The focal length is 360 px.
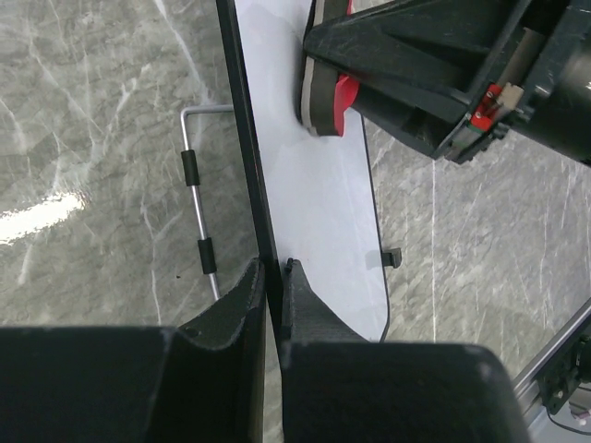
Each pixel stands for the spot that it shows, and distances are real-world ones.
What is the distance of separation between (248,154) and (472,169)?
0.368 m

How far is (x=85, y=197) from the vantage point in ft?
0.785

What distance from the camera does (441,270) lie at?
404 mm

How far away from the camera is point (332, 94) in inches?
6.81

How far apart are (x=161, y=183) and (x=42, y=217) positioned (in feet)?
0.252

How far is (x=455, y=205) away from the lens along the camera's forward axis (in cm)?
41.4

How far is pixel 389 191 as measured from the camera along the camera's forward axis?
36.5 cm

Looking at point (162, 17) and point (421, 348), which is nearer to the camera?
point (421, 348)

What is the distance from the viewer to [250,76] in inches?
5.63

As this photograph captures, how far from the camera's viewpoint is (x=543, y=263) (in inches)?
19.86

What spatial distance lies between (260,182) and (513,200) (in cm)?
44.1

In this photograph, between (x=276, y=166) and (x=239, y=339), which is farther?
(x=276, y=166)

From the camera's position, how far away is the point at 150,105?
0.845 ft

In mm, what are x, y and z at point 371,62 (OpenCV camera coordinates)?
(35, -73, 162)

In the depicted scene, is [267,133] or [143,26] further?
[143,26]

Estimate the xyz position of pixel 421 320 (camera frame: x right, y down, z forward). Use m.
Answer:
(0.138, 0.105, 0.390)

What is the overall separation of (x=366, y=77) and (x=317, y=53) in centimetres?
2.6

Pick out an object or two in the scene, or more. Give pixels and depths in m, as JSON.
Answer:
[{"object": "counter", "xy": [93, 138], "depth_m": 0.241}]
